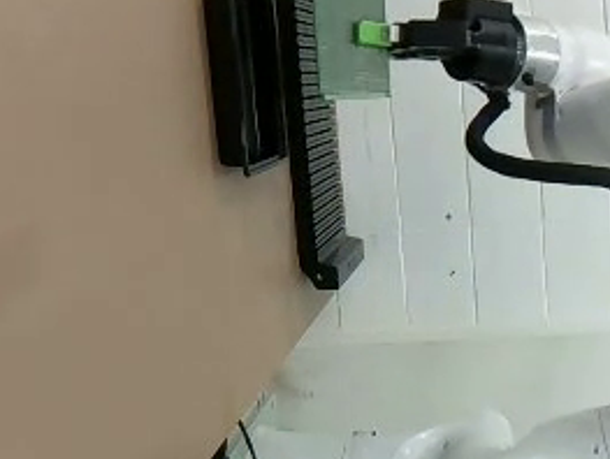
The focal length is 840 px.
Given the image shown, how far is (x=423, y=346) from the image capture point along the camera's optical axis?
7.357 ft

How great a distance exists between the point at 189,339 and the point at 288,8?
47.3cm

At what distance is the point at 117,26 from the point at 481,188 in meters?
1.70

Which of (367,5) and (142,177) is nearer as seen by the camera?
(142,177)

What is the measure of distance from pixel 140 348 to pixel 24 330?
150 millimetres

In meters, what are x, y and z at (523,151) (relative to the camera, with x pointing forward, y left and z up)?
(2.132, -0.564, 0.207)

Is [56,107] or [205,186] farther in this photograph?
[205,186]

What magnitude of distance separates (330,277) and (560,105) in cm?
35.8

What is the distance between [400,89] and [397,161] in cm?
19.2

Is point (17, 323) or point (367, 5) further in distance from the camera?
point (367, 5)

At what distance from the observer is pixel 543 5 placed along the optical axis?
2.06 meters

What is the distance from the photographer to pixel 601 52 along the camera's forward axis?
88.4 cm

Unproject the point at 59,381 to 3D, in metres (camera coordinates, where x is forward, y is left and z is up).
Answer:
(0.489, 0.150, -0.090)

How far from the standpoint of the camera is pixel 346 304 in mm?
2320

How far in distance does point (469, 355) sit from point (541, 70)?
1.46 meters

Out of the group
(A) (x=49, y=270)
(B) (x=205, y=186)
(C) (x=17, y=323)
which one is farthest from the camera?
(B) (x=205, y=186)

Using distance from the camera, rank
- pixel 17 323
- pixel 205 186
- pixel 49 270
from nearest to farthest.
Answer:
pixel 17 323, pixel 49 270, pixel 205 186

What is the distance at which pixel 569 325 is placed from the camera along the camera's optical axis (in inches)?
84.73

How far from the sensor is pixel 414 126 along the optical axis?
220.5 cm

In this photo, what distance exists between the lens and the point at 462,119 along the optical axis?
216.7 cm

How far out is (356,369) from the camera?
230.4 cm

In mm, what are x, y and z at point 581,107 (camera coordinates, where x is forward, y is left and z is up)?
(850, -289, 132)

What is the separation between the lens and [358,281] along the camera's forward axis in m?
2.30
